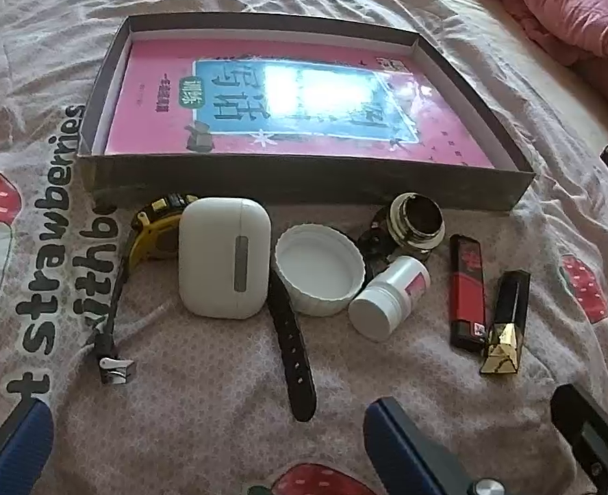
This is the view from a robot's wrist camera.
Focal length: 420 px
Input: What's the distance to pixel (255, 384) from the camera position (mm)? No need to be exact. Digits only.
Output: 189
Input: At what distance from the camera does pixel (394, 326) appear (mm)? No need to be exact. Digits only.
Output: 207
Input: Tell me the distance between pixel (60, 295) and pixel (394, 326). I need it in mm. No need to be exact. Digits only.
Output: 172
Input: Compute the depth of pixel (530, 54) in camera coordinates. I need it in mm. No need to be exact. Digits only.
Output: 634
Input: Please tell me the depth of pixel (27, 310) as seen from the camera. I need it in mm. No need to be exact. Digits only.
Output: 177
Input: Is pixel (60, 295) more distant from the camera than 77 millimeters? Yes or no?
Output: yes
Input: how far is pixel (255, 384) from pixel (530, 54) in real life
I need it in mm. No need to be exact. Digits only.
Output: 761
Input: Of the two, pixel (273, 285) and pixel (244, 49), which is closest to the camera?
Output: pixel (273, 285)
